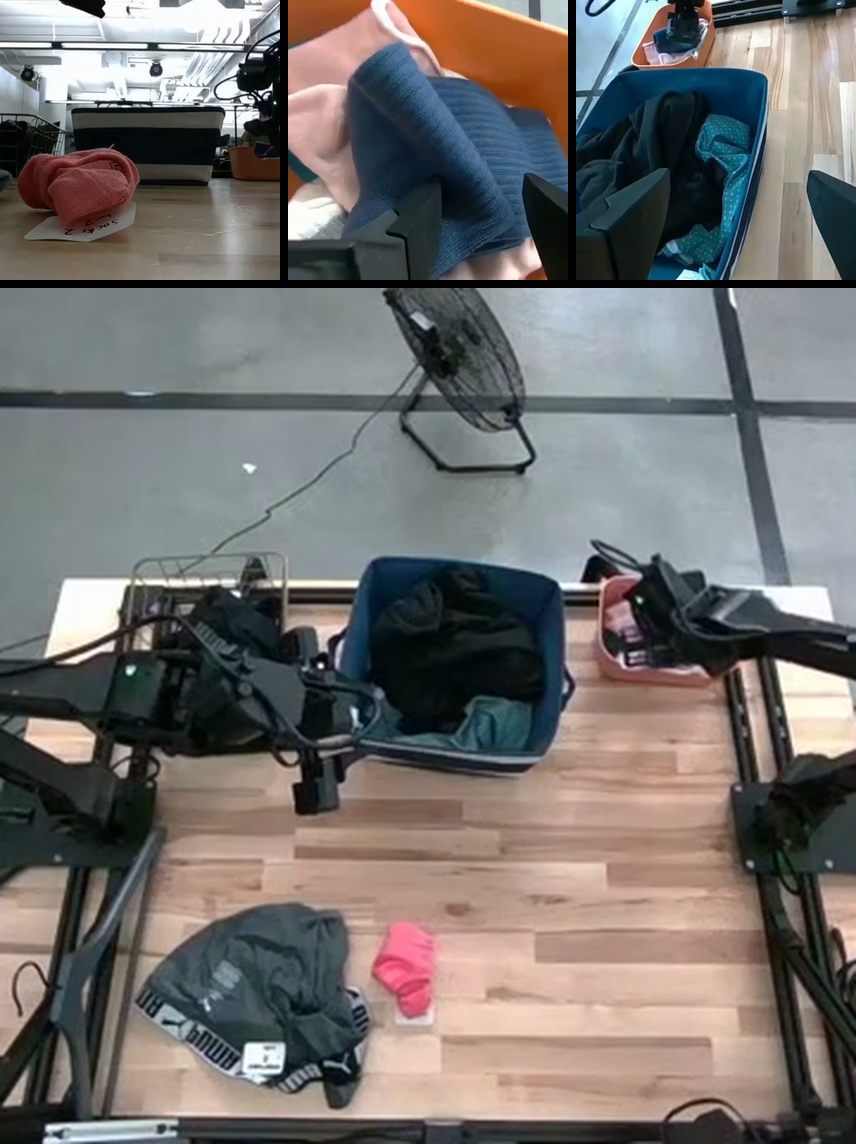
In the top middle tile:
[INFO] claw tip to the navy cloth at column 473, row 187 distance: 1.3cm
